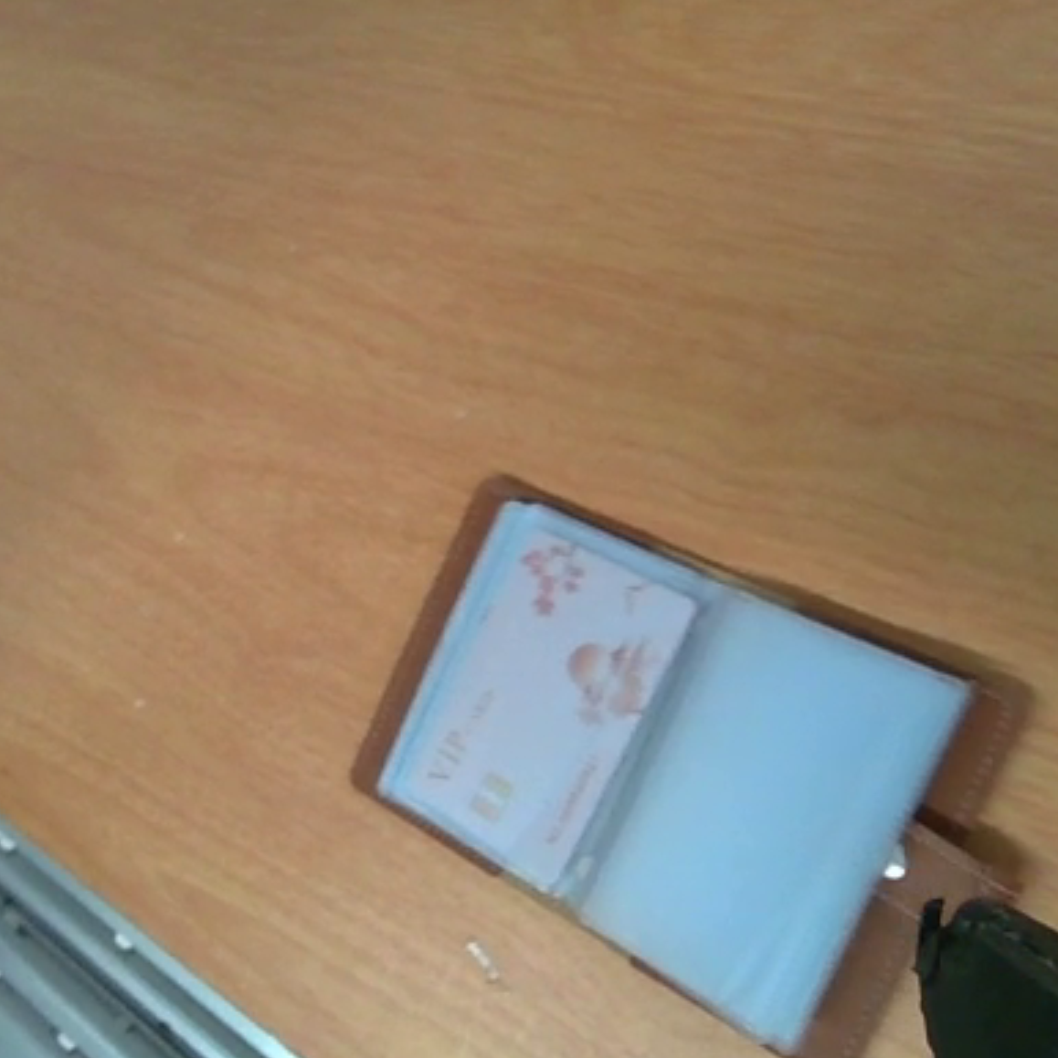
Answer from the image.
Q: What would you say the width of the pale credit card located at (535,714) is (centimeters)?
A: Close to 5 centimeters.
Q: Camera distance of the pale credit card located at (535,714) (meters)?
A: Maybe 0.30 meters.
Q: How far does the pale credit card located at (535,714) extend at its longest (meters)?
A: Estimated 0.09 meters.
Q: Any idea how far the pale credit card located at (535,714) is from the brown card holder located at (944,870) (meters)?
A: Roughly 0.11 meters.
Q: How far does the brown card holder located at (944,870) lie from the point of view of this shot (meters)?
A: I'd say 0.24 meters.
